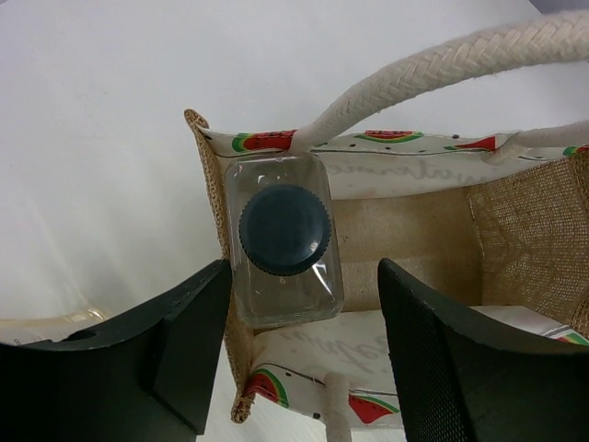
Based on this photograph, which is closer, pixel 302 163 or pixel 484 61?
pixel 484 61

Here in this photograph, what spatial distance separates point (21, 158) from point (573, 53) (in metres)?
0.399

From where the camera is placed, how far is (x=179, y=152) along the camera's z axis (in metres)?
0.329

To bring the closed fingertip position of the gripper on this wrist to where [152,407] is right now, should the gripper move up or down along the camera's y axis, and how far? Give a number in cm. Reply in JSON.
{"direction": "down", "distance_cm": 2.1}

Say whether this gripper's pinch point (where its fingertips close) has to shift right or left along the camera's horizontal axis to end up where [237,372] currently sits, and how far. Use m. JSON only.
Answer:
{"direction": "left", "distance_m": 0.027}

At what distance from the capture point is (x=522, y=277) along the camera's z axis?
254 millimetres

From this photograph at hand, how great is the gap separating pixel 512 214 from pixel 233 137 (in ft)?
0.698

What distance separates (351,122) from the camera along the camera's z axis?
0.105 metres

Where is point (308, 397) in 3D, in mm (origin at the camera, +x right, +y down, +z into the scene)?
(4, 81, 165)

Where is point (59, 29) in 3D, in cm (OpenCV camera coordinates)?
(-23.5, -18.8, 34.9)

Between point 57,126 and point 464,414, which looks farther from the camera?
point 57,126

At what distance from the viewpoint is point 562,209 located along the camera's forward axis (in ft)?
0.697

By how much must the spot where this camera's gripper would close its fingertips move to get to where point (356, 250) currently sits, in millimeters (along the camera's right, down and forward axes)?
(48, 6, 161)

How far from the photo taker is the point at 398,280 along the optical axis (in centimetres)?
11.7

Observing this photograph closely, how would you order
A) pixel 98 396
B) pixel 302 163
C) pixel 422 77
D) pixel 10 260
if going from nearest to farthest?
1. pixel 98 396
2. pixel 422 77
3. pixel 302 163
4. pixel 10 260

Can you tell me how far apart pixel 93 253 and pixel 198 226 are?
93mm

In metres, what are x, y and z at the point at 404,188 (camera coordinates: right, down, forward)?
(0.080, -0.025, 0.274)

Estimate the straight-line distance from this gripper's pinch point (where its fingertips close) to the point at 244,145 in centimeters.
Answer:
6.9

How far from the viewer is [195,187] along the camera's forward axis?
32.3 centimetres

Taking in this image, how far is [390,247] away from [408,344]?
216mm

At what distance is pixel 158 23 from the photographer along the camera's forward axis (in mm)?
353

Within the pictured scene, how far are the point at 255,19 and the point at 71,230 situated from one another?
0.871 feet

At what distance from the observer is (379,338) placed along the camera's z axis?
237mm

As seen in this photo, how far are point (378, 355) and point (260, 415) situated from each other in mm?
129

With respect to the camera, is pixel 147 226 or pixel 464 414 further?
pixel 147 226

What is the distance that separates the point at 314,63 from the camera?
13.81 inches

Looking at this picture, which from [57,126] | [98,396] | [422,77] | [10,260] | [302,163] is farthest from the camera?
[57,126]
